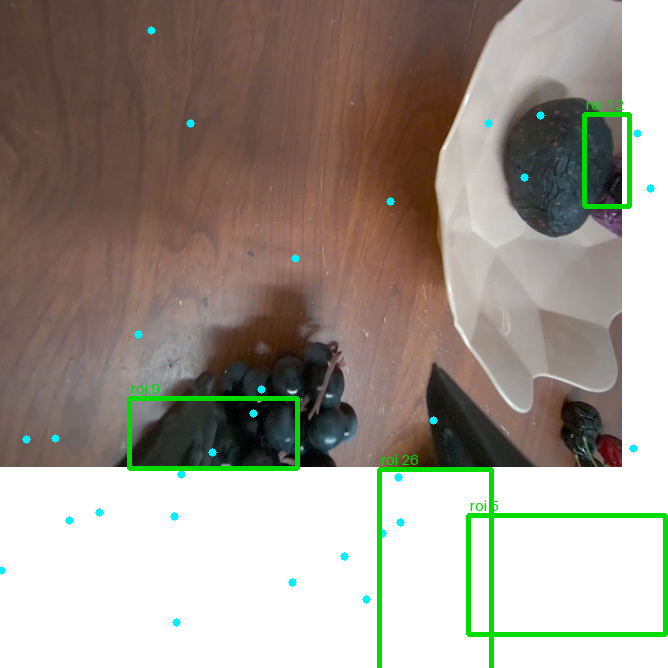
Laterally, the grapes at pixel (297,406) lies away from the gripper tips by 1.2 centimeters to the left.
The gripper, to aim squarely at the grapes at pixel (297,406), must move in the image down.
